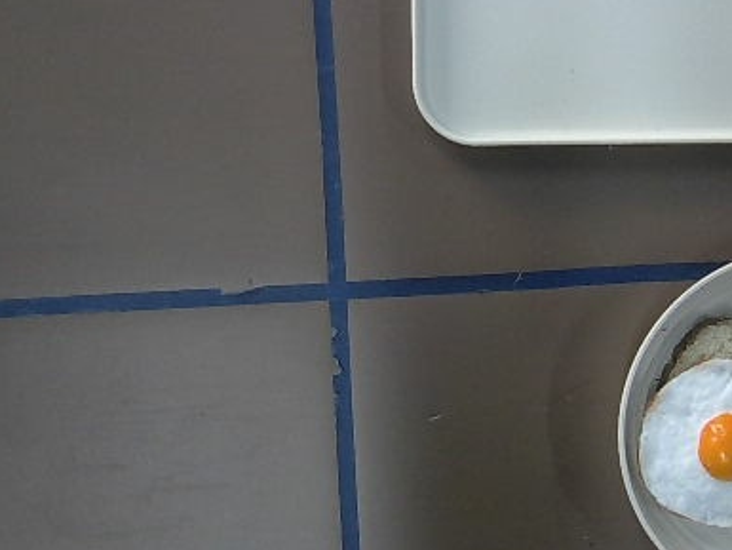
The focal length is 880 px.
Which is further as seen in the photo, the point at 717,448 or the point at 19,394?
the point at 19,394

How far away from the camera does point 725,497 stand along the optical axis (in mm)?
456

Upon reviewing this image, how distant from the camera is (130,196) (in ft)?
1.626

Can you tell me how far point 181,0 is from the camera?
492 millimetres

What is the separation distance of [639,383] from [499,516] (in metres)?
0.110

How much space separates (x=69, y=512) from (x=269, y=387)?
0.438 ft

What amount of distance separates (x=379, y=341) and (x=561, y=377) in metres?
0.105

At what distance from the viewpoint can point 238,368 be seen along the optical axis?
0.496 m

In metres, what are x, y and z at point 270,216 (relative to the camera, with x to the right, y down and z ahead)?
(-0.052, -0.033, 0.493)

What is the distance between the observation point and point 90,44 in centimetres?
49.4

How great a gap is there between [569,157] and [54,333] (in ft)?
0.994

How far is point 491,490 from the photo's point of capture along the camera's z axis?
49.2 centimetres

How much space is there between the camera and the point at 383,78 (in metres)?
0.489

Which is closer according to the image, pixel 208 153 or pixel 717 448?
pixel 717 448

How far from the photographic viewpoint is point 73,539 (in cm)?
50.2

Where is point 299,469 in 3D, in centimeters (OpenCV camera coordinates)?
(-3.8, 11.0, 49.6)

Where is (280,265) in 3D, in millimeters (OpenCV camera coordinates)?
(-47, -5, 494)

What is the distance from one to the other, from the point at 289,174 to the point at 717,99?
0.240 m

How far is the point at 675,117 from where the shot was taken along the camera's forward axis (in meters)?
0.482

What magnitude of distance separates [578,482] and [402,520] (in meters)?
0.103

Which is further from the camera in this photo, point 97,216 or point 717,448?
point 97,216
